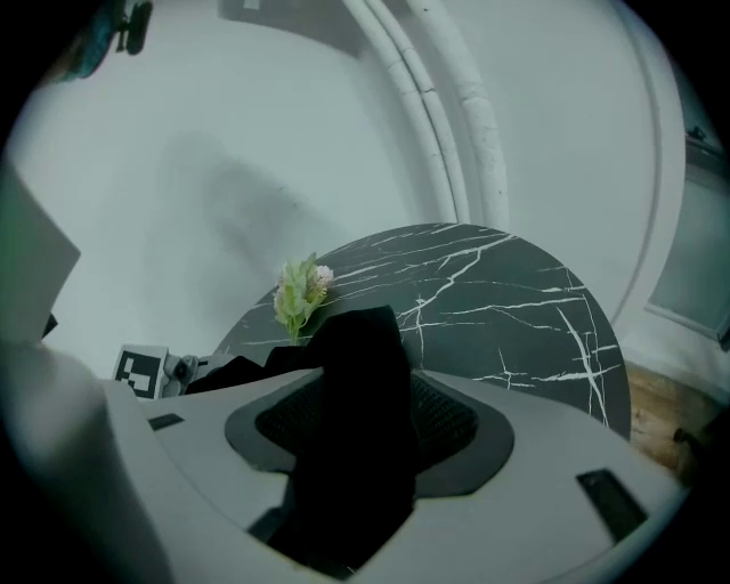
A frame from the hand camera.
Along the camera's depth axis, how much farther is pixel column 445, row 136 than pixel column 488, row 276, in centimeters?
Answer:
The additional distance from the camera to pixel column 445, row 136, beyond pixel column 488, row 276, is 19.1 centimeters.
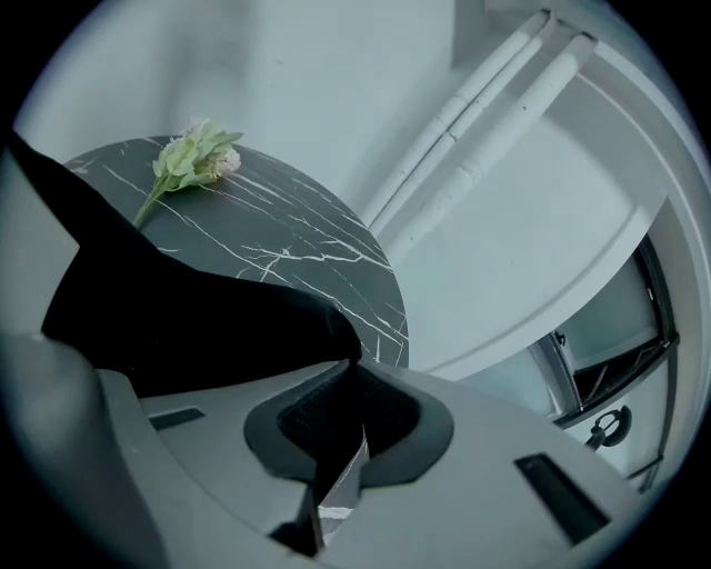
Along the camera's depth axis, how much farther is pixel column 281, row 148 than pixel column 488, row 155, in centimeters?
Answer:
The additional distance from the camera to pixel column 281, row 148, beyond pixel column 488, row 155, is 14.2 centimeters.
